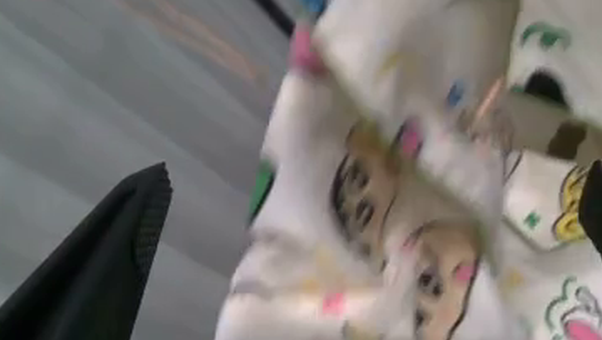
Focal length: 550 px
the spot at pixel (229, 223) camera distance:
1.39 meters
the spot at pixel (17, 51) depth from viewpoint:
1.08 meters
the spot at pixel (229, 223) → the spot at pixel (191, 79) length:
0.37 meters
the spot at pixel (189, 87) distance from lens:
1.32 meters
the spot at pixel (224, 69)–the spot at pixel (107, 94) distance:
0.31 meters
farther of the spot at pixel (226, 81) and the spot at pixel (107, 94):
The spot at pixel (226, 81)
